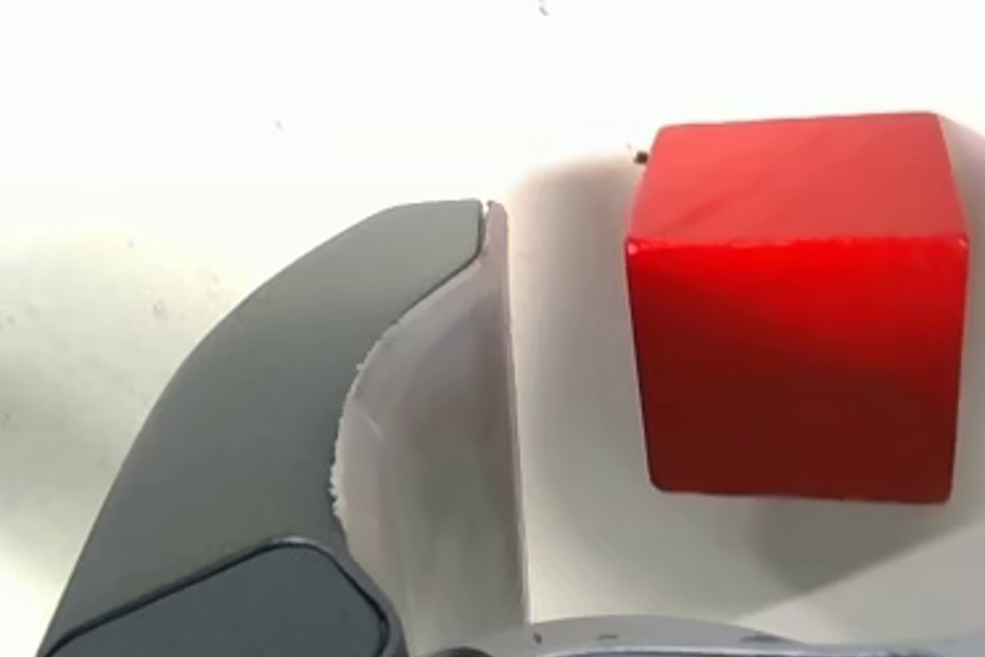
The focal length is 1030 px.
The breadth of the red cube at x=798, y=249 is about 4 centimeters.
